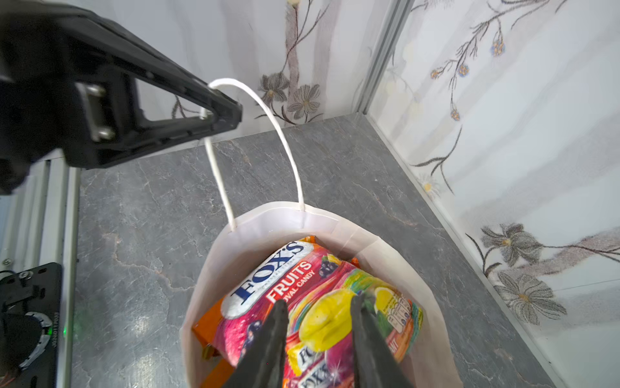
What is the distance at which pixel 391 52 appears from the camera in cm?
57.7

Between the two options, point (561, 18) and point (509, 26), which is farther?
point (509, 26)

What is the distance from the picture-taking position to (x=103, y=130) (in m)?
0.116

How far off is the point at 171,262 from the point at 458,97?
0.644 m

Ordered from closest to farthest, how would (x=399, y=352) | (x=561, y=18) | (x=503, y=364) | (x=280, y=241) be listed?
(x=399, y=352) < (x=280, y=241) < (x=561, y=18) < (x=503, y=364)

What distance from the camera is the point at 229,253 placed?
0.636 ft

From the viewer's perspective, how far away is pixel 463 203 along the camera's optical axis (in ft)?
1.701

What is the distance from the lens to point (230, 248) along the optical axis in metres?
0.194

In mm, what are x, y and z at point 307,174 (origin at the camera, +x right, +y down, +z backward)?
(-27, -28, -540)

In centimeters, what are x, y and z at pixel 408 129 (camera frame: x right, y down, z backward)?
(24.7, -14.6, -60.4)

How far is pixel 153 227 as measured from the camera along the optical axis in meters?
0.417

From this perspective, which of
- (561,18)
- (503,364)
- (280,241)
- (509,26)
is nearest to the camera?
(280,241)

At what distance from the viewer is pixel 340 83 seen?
62.5cm

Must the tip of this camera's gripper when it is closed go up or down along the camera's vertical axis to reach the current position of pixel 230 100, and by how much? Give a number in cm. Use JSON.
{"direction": "up", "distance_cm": 10.3}

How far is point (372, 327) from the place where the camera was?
7.5 cm

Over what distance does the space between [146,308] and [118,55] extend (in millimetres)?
393

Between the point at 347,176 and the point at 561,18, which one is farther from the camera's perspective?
the point at 347,176

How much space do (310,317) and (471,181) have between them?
491mm

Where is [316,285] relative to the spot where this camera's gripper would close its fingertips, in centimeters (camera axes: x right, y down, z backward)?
(-0.1, 2.6, -8.6)

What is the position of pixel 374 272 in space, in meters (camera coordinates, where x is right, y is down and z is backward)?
(0.057, 0.082, -0.222)

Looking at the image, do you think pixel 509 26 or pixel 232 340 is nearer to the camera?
pixel 232 340

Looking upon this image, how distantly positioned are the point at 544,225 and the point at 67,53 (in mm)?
611

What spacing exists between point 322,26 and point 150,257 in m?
0.549

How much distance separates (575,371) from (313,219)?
598 millimetres

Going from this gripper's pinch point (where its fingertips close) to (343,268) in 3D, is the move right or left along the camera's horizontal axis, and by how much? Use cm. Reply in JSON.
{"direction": "right", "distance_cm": 2.4}

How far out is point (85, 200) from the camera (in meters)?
0.421

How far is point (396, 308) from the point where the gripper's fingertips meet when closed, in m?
0.103
